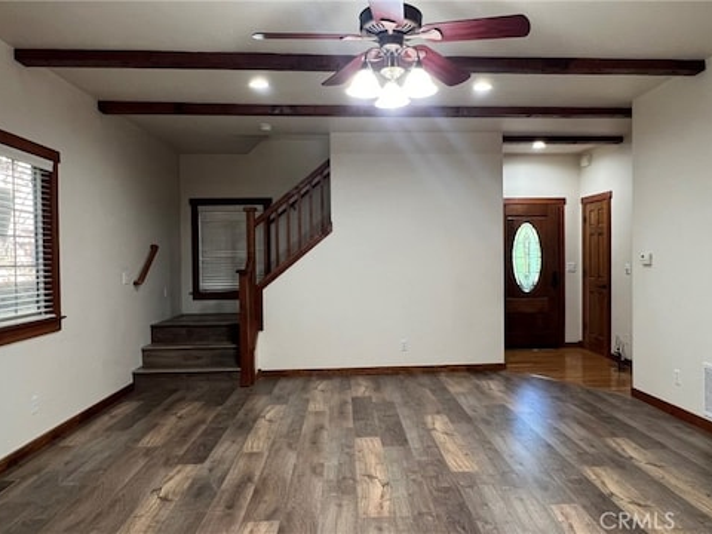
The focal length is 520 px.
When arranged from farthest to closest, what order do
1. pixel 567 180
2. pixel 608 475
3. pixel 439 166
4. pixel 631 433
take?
pixel 567 180, pixel 439 166, pixel 631 433, pixel 608 475

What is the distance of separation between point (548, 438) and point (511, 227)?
4.11 meters

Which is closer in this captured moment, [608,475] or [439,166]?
[608,475]

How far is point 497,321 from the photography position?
5.88 metres

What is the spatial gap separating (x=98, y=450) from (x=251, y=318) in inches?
81.1

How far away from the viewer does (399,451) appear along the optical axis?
11.4ft

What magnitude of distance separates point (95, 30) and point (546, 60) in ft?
9.76

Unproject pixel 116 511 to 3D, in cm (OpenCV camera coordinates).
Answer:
(-125, 128, 279)

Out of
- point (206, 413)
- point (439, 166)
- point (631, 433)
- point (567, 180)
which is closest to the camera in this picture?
point (631, 433)

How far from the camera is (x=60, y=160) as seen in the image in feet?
13.6

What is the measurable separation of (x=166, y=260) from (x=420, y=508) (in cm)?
493

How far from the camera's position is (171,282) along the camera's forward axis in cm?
674

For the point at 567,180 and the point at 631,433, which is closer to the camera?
the point at 631,433

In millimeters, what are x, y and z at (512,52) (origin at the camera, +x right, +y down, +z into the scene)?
(1093, -1493, 3535)

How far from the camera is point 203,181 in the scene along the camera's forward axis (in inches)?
276

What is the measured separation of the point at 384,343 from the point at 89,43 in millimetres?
3907

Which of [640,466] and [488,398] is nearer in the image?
[640,466]

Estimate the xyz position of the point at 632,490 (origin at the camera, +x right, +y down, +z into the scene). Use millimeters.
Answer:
(1541, 1243, 2783)

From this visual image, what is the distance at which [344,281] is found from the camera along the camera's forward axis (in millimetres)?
5799

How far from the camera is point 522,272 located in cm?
728

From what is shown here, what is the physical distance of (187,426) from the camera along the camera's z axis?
4.14 meters

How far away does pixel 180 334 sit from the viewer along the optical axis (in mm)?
5913

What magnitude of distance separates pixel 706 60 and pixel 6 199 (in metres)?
4.97
